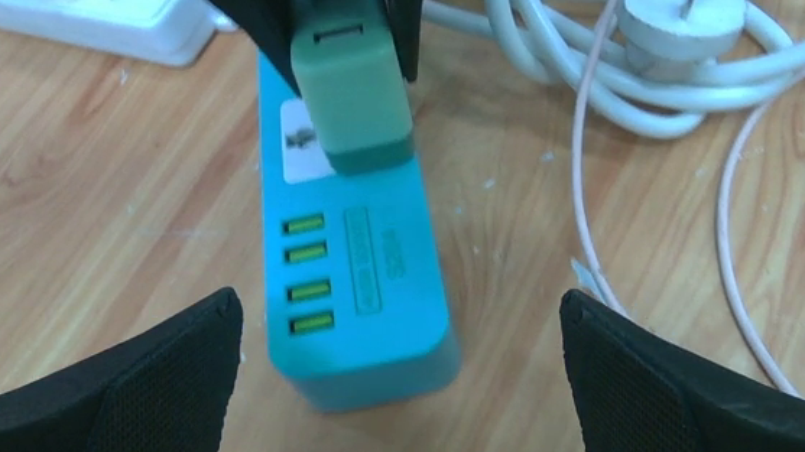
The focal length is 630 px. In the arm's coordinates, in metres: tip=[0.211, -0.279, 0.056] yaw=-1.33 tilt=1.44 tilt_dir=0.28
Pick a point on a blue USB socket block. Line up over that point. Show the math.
Blue USB socket block: pixel (363, 347)
Where the gripper would land: (416, 319)
Error right in the picture ≈ -0.014 m
Error up in the picture ≈ -0.007 m
Picture right, in the arm's axes = (cos(yaw), sin(yaw)) = (cos(-1.33), sin(-1.33)) = (0.238, -0.971)
Picture up, in the arm's axes = (-sin(yaw), cos(yaw)) = (0.971, 0.238)
Move = error right * picture right + error up * picture up = -0.014 * (0.238, -0.971) + (-0.007) * (0.971, 0.238) = (-0.010, 0.012) m
Goal = tip + move = (0.211, -0.279) + (-0.010, 0.012) = (0.201, -0.267) m
Distance to move = sqrt((-0.010)^2 + 0.012^2) = 0.016 m
Lined up before moving (within 0.02 m)? 0.016 < 0.02, so yes
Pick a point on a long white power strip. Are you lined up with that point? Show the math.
Long white power strip: pixel (133, 15)
Where the gripper would land: (416, 319)
Error right in the picture ≈ -0.125 m
Error up in the picture ≈ 0.151 m
Picture right, in the arm's axes = (cos(yaw), sin(yaw)) = (cos(-1.33), sin(-1.33)) = (0.238, -0.971)
Picture up, in the arm's axes = (-sin(yaw), cos(yaw)) = (0.971, 0.238)
Move = error right * picture right + error up * picture up = -0.125 * (0.238, -0.971) + 0.151 * (0.971, 0.238) = (0.117, 0.157) m
Goal = tip + move = (0.211, -0.279) + (0.117, 0.157) = (0.328, -0.122) m
Distance to move = sqrt(0.117^2 + 0.157^2) = 0.196 m
Lined up (within 0.02 m)? 0.196 >= 0.02, so no
